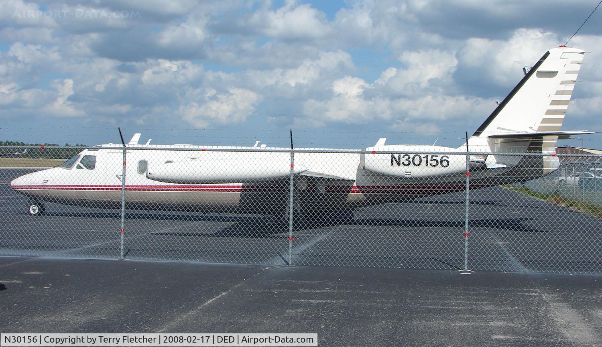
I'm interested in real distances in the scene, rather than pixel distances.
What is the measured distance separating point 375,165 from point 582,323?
8.79 meters

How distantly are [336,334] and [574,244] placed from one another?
984cm

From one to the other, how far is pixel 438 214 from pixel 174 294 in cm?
1604

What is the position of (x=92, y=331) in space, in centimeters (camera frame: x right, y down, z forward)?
(-230, 174, 565)

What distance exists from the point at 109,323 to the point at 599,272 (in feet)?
27.0

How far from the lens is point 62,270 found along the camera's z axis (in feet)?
28.9

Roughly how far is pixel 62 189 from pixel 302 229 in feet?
25.5

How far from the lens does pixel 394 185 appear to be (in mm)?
15672

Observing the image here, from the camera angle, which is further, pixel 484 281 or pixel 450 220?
pixel 450 220

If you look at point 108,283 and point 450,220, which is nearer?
point 108,283

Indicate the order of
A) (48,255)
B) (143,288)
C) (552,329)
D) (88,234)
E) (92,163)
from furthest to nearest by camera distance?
(92,163)
(88,234)
(48,255)
(143,288)
(552,329)

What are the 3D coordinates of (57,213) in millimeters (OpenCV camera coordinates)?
(-8640, 1422, 18219)

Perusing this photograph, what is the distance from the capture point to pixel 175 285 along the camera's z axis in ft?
25.9

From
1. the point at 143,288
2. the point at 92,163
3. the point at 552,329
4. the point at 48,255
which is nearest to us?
the point at 552,329

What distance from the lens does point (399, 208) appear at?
2475 centimetres

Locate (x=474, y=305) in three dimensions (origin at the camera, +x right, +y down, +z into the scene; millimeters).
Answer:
(2346, 1790, 6949)

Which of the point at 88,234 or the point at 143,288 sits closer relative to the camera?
the point at 143,288

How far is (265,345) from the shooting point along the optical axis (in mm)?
5414

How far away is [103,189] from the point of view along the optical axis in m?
16.2

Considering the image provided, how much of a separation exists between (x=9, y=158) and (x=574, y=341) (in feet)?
40.5

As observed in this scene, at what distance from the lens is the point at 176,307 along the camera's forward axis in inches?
263

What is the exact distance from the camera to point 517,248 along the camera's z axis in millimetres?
12414

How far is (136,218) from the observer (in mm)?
17281
